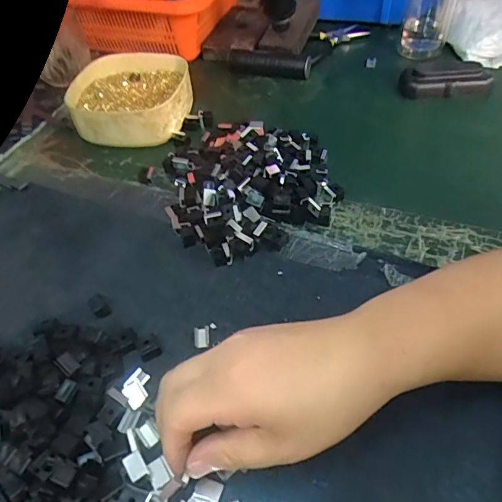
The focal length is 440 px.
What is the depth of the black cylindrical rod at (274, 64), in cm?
60.3
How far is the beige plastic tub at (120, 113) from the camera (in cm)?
55.2
